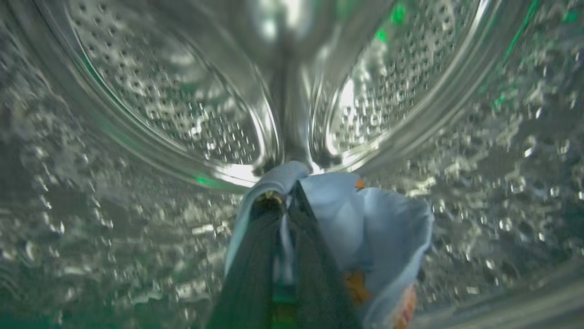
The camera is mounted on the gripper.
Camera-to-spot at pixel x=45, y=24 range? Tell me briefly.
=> Roughly 20.9 cm.
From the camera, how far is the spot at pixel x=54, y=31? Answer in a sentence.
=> It's about 21.9 cm away.
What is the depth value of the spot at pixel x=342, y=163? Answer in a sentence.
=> The camera is 33.8 cm from the spot at pixel x=342, y=163.
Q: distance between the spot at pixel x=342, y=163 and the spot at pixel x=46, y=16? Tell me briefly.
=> approx 38.1 cm
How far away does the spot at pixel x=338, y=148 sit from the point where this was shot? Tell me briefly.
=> 32.8 cm, roughly.
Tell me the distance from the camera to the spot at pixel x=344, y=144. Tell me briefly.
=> Roughly 32.4 cm from the viewpoint.
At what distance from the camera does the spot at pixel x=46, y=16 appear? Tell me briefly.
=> 20.9 cm from the camera.
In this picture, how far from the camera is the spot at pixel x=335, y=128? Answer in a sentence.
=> That's 30.9 cm.
